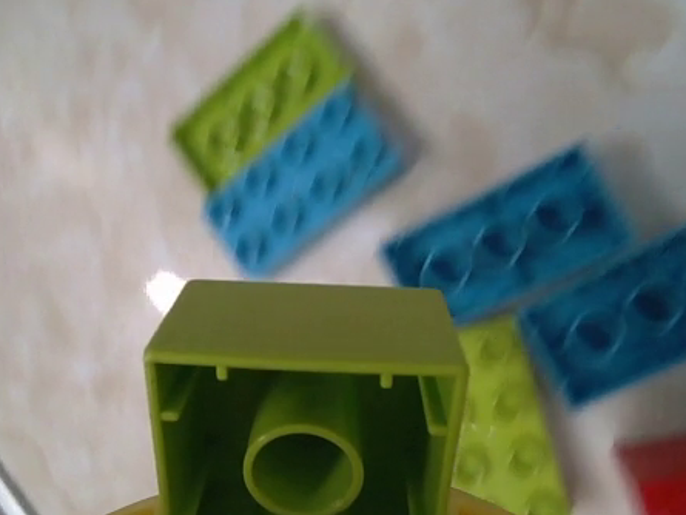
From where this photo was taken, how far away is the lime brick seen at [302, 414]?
about 6.8 centimetres
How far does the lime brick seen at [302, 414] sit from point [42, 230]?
about 21.7 centimetres
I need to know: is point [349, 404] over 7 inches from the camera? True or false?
false
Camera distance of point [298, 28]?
about 20.7 centimetres
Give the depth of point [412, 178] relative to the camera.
about 20.5 centimetres
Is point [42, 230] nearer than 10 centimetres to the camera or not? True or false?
false
